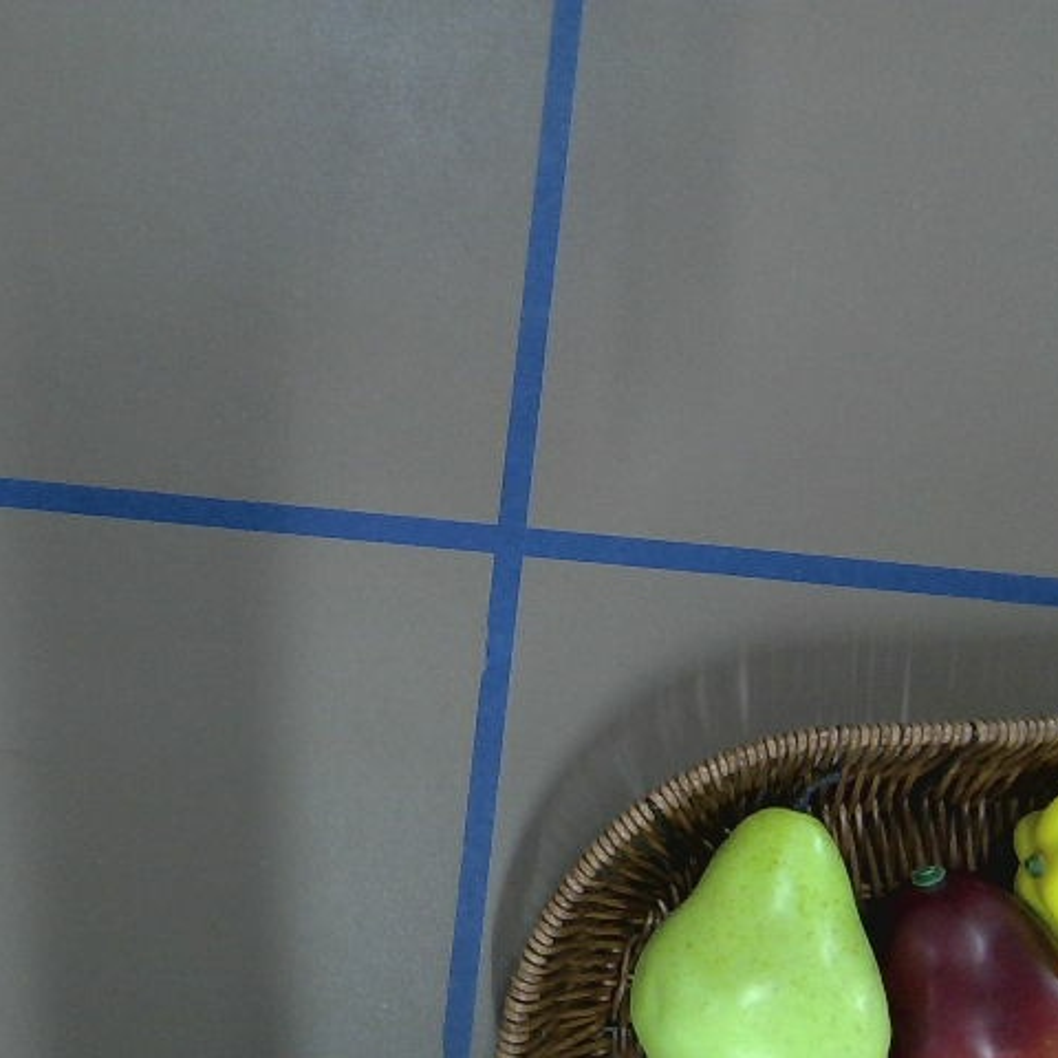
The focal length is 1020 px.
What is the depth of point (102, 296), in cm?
34.8
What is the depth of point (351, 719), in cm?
35.6
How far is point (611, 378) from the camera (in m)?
0.352
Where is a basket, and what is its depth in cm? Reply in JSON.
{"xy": [926, 792], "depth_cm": 34.4}
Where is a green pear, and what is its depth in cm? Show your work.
Pixel: (759, 968)
Opposite edges: (655, 932), (862, 932)
Size in pixels = 862 − 655 = 207 px
Real size ≈ 6.0 cm
Distance from the camera = focal length × real size / size in pixels = 1020 × 6.0 / 207 = 29.6 cm
